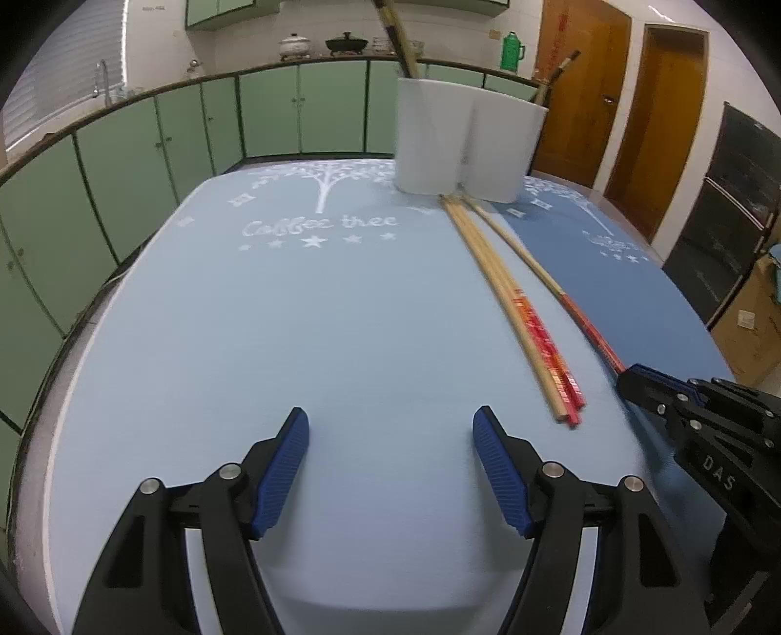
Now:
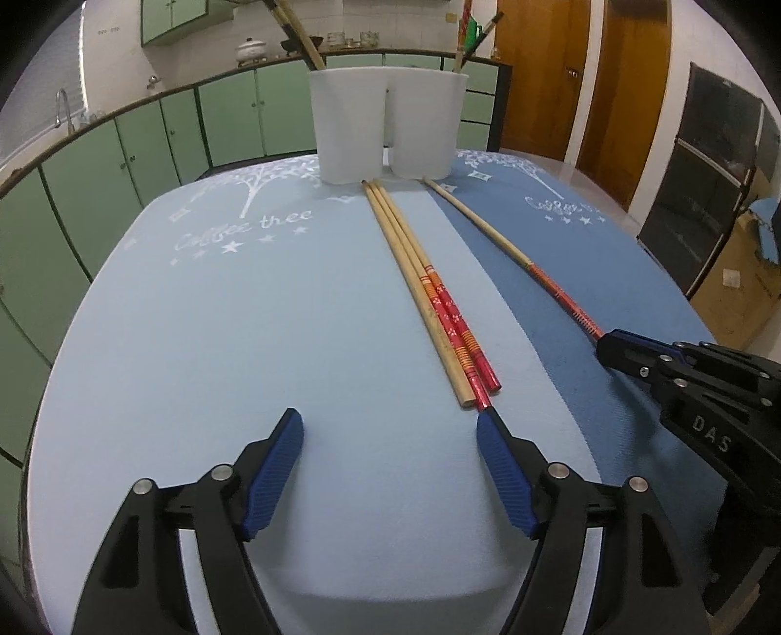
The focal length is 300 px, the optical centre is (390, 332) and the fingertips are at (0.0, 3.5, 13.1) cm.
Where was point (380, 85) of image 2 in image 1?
[468, 103]
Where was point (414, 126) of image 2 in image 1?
[491, 148]
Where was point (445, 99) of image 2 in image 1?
[526, 128]
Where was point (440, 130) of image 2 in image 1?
[515, 156]
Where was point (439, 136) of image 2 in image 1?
[514, 161]
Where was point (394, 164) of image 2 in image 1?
[466, 182]
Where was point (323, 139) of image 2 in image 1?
[405, 147]
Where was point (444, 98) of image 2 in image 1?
[524, 127]
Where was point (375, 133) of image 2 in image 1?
[455, 149]
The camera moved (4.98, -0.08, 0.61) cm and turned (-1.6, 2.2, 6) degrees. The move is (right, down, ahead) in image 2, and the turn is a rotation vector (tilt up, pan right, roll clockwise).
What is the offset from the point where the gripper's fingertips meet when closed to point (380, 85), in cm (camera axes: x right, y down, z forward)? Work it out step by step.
In image 1: (468, 103)
Lens distortion: too large to triangulate
Depth by eye ≈ 19.6 cm
Right of the camera ≈ -0.8 cm
Down from the camera ≈ -21.6 cm
Offset = (right, down, depth) - fingertips = (-0.8, -21.6, 19.6) - (0.0, 3.5, 13.1) = (-0.8, -25.1, 6.5) cm
Would the fingertips close on that exact spot? no
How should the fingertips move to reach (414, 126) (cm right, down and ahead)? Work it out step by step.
In image 1: (491, 148)
Lens distortion: too large to triangulate
Depth by eye ≈ 23.6 cm
Right of the camera ≈ 2.3 cm
Down from the camera ≈ -19.5 cm
Offset = (right, down, depth) - fingertips = (2.3, -19.5, 23.6) - (0.0, 3.5, 13.1) = (2.3, -23.0, 10.5) cm
Would the fingertips close on that exact spot? no
